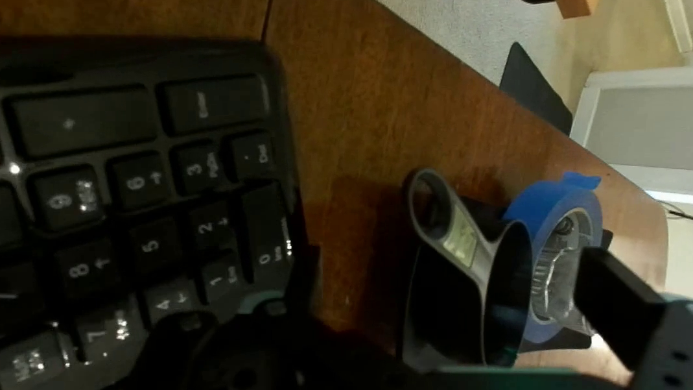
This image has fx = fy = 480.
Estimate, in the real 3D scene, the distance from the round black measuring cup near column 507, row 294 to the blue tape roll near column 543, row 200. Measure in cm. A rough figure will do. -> About 7 cm, straight-line.
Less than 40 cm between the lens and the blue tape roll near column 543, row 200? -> yes
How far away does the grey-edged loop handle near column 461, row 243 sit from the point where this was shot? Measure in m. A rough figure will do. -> Maybe 0.17 m.
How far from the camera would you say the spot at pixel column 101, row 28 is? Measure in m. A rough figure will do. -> Estimated at 0.14 m.
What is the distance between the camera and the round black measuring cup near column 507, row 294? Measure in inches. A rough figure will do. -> 11 in from the camera.
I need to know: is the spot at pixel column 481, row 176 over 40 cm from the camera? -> no
